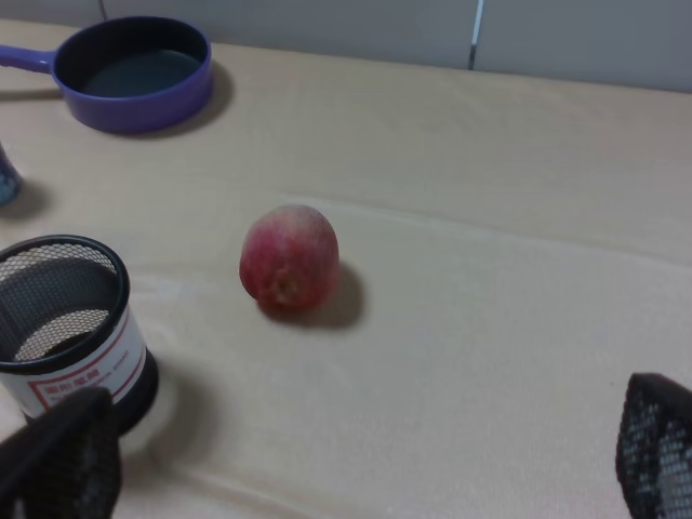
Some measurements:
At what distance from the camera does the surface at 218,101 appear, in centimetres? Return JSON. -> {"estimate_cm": 62.6}
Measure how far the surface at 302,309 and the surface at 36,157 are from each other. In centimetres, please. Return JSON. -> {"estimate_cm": 28.4}
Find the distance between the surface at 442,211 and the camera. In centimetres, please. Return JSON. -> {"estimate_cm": 53.4}
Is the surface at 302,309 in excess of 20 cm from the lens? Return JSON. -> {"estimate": true}
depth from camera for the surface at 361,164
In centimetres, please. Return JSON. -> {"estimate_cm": 57.0}
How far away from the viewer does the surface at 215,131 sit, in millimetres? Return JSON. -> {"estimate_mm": 596}
